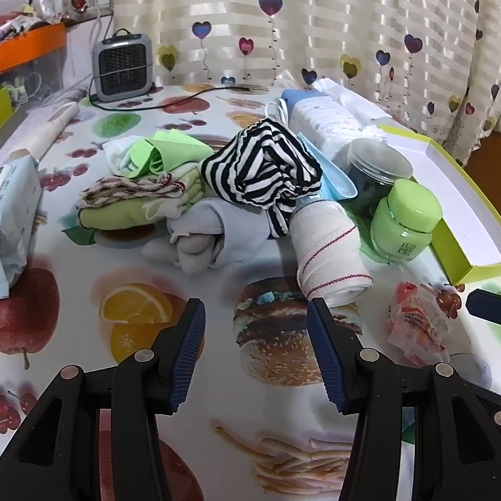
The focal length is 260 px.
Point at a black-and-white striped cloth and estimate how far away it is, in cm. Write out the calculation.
Location: (266, 169)
Endpoints: (228, 143), (299, 197)
Size in the image = √((299 − 228)² + (197 − 143)²) = 89 px
Real size ≈ 6.5 cm
Distance from the camera = focal length × real size / size in the image = 260 × 6.5 / 89 = 19.0 cm
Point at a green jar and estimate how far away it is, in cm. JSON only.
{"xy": [405, 221], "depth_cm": 18.6}
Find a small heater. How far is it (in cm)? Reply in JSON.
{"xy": [121, 59], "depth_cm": 36.1}
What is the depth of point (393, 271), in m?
0.212
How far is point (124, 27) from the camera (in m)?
0.400
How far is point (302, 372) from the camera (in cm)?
15.0
